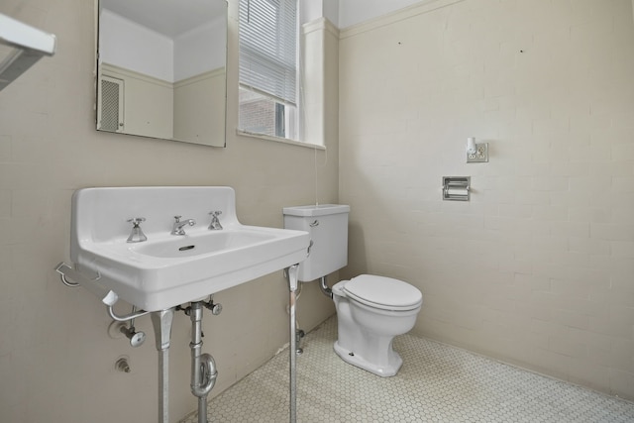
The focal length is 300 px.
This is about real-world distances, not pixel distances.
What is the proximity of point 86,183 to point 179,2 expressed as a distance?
858 millimetres

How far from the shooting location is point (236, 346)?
5.07ft

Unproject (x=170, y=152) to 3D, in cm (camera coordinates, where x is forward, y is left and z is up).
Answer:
(125, 61, 25)

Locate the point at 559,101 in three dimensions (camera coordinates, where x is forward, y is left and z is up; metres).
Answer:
(1.54, -1.26, 0.57)

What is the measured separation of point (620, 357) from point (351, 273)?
4.93 ft

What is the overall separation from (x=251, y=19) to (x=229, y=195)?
116 cm

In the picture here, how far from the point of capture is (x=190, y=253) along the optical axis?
1170mm

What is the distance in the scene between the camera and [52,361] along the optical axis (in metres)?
0.96

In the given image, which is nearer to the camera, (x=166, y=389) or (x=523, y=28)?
(x=166, y=389)

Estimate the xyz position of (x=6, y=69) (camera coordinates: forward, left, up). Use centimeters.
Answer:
(46, 48, 22)

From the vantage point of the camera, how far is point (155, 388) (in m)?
1.23

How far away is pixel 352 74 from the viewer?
2.21m

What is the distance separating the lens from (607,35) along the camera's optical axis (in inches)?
56.4

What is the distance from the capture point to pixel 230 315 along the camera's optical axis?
1505 mm

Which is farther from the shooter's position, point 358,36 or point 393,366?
point 358,36

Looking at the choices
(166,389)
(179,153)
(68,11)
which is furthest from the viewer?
(179,153)

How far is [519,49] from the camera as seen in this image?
5.33 feet

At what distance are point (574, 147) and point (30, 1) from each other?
2.27 meters

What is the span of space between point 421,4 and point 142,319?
2336mm

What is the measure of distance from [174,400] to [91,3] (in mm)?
1569

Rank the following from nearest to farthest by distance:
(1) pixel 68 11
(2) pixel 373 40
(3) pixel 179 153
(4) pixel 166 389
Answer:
1. (4) pixel 166 389
2. (1) pixel 68 11
3. (3) pixel 179 153
4. (2) pixel 373 40

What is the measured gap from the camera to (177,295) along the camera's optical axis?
2.33ft

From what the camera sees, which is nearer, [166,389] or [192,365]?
[166,389]
